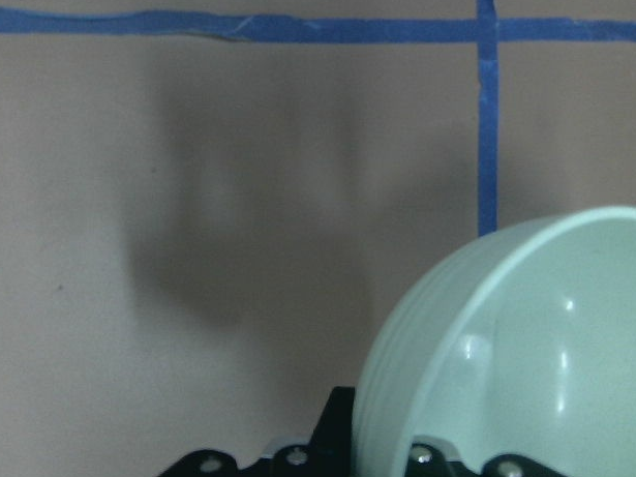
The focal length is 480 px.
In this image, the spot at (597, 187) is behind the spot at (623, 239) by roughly 10 cm.
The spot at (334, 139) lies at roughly 20 cm from the camera.
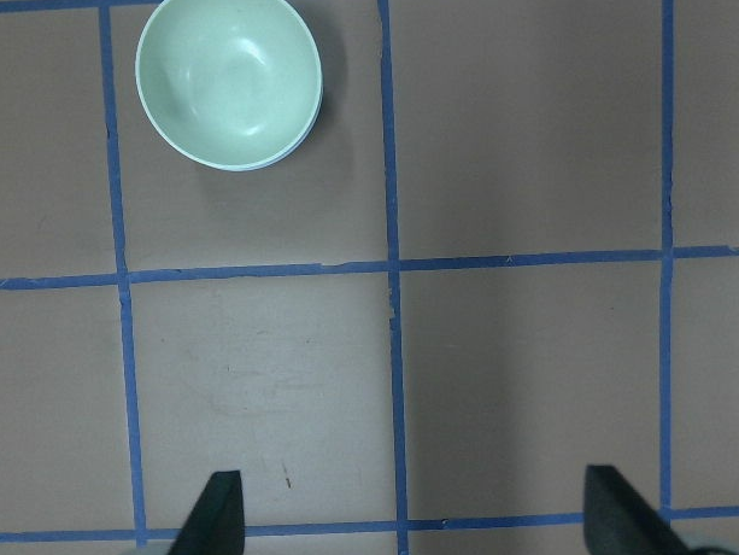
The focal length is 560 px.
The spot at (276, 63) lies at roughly 47 cm from the camera.
